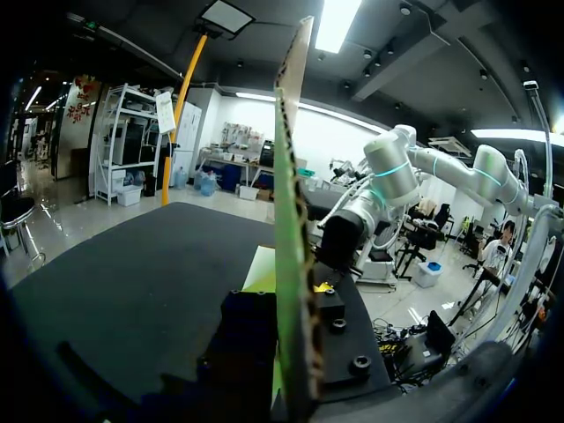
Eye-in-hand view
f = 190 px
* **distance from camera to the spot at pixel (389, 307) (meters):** 1.36
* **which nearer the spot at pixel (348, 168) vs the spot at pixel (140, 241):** spot at pixel (140, 241)
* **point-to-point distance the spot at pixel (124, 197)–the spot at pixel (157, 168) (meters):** 1.12
